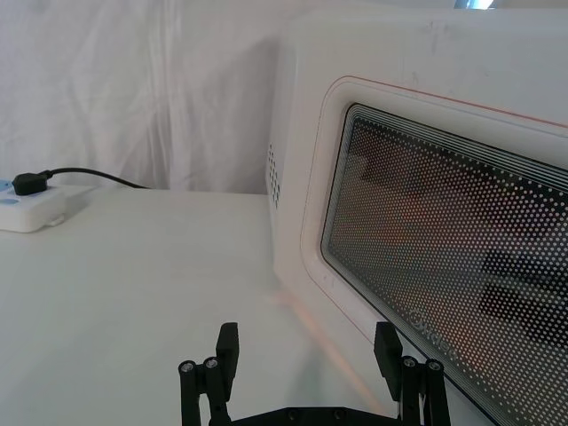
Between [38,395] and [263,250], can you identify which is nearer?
[38,395]

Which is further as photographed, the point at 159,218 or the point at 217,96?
the point at 217,96

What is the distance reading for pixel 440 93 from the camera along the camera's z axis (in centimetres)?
17.3

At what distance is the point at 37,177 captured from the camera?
422 mm

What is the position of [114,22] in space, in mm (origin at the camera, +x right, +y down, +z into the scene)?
(-248, -272, 499)

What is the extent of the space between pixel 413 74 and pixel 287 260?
202 millimetres

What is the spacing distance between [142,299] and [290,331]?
0.14m

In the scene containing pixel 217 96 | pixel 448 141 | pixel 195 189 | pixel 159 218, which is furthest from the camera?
pixel 195 189

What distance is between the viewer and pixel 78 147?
562mm

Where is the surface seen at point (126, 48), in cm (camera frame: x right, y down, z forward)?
(-23.7, -24.3, 51.5)

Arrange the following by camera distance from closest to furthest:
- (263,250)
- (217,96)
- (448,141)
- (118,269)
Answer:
1. (448,141)
2. (118,269)
3. (263,250)
4. (217,96)

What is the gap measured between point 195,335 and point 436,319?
7.46 inches

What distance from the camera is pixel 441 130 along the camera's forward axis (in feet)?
0.59

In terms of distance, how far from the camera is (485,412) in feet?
0.58

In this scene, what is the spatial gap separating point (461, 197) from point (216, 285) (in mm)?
251

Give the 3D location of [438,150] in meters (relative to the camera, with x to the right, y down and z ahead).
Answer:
(0.081, -0.033, 0.187)

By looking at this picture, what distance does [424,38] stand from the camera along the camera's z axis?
6.97 inches

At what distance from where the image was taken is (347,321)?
0.901 ft

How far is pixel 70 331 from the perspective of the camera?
0.920 ft

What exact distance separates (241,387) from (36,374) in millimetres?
143

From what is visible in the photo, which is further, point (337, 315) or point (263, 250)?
point (263, 250)

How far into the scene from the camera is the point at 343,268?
0.891 feet

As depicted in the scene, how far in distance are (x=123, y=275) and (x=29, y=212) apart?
5.70 inches
